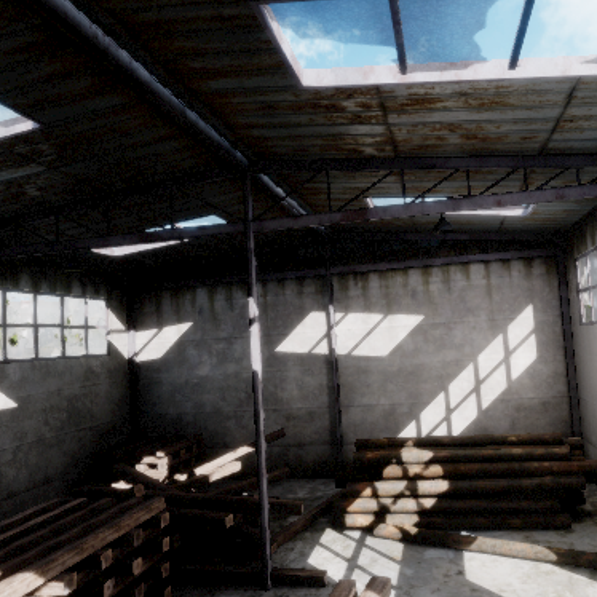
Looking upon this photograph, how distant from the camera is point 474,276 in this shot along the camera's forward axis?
670 inches

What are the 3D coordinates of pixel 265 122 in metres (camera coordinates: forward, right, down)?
(8.85, -0.51, -3.00)

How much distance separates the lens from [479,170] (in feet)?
31.9

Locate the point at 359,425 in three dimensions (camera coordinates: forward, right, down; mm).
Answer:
(17788, 2225, 4474)

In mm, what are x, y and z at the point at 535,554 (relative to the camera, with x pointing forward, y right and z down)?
(10011, 4910, 5298)

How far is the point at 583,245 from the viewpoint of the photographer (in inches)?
548

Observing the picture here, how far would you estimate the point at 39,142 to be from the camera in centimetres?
915

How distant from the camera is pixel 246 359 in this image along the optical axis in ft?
62.7

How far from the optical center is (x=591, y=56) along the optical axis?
6.30 meters

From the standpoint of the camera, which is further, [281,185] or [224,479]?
[224,479]

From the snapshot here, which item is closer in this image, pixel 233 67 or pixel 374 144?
pixel 233 67

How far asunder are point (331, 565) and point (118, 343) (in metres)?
12.1

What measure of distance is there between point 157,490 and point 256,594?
3658 mm

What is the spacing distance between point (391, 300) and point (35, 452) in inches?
467

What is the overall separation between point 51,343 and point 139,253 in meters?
63.9

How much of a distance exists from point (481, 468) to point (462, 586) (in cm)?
354

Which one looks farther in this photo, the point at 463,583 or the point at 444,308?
the point at 444,308

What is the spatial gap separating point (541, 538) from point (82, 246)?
40.4ft

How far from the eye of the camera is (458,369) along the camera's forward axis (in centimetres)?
1696

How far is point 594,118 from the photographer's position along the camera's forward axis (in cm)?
764

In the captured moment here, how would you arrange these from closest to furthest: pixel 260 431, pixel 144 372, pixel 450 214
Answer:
pixel 260 431 → pixel 450 214 → pixel 144 372

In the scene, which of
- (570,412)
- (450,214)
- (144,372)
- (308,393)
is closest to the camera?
(450,214)

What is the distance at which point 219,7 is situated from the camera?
5769 millimetres
